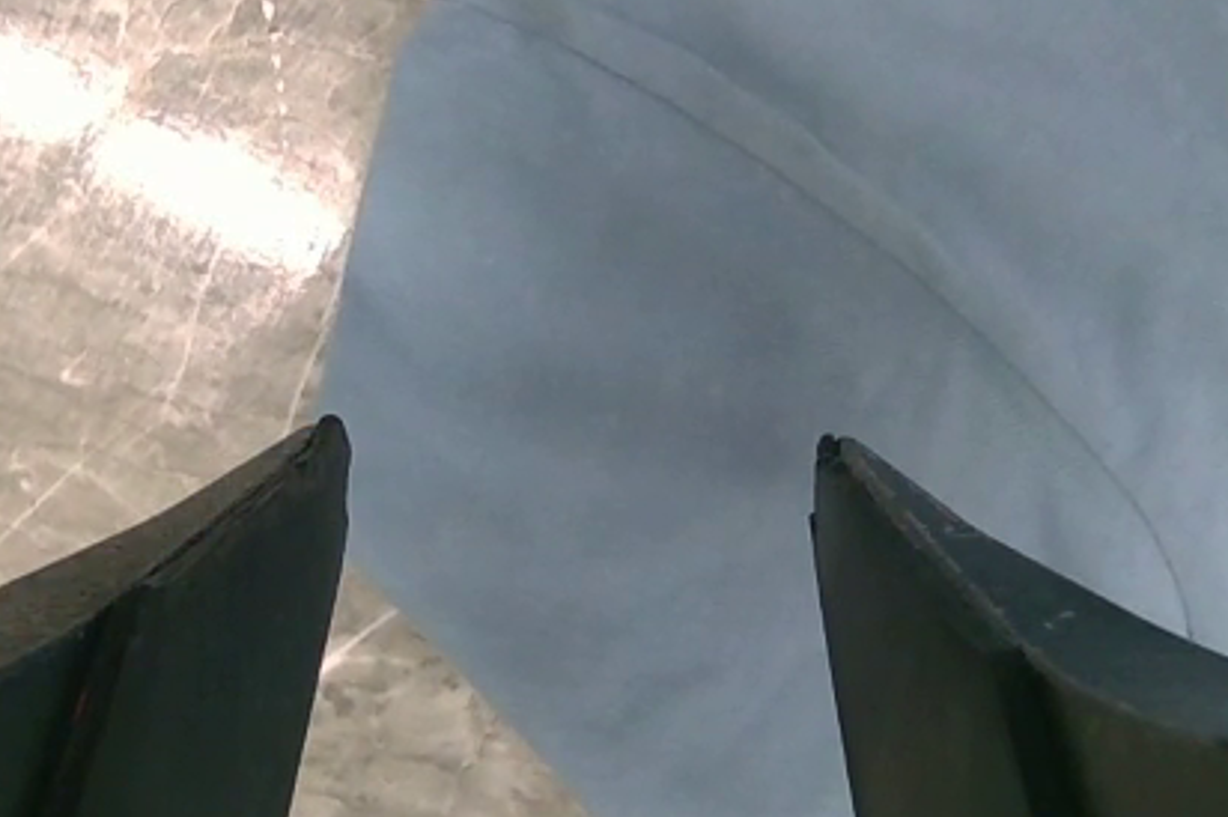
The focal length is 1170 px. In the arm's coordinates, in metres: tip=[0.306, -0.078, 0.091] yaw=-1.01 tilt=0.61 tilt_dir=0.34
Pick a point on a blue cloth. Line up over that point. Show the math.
Blue cloth: at (997, 43)
Going straight down, the gripper lands at: (537, 291)
Error right in the image ≈ 0.086 m
Error up in the image ≈ 0.046 m
Image right, in the arm's axes = (cos(yaw), sin(yaw)) = (cos(-1.01), sin(-1.01)) = (0.532, -0.847)
Image up, in the arm's axes = (-sin(yaw), cos(yaw)) = (0.847, 0.532)
Move = error right * image right + error up * image up = 0.086 * (0.532, -0.847) + 0.046 * (0.847, 0.532) = (0.085, -0.048) m
New position = tip + move = (0.306, -0.078) + (0.085, -0.048) = (0.391, -0.126) m
Length of the move = sqrt(0.085^2 + (-0.048)^2) = 0.098 m
Already lined up (within 0.02 m)? 0.098 >= 0.02, so no
